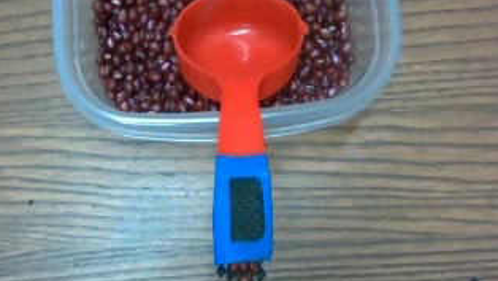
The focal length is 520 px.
The estimated length of the blue handle @ <241, 211> is 4.2 cm.
Checking the blue handle @ <241, 211> against the orange scoop @ <238, 30>, the farther from the camera turns out to be the orange scoop.
Width-wise, the blue handle @ <241, 211> comes in at 2.2 cm.
The blue handle @ <241, 211> lies at a distance from the orange scoop @ <238, 30> of about 12.2 cm.
